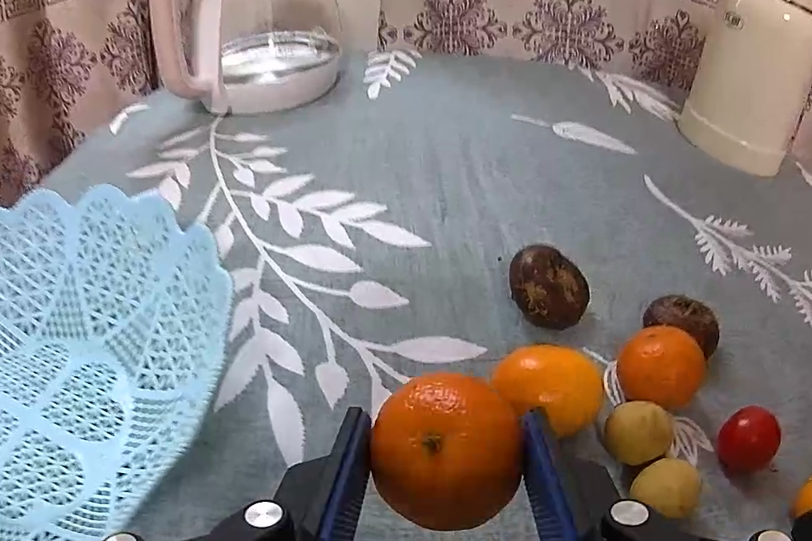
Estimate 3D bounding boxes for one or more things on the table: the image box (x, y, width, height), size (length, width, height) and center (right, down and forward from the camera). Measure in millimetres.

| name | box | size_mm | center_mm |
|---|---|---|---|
| red cherry tomato | [716, 406, 66, 68] | [26, 22, 24] | [143, 73, 164] |
| dark brown round fruit | [509, 245, 81, 85] | [38, 32, 26] | [68, 10, 230] |

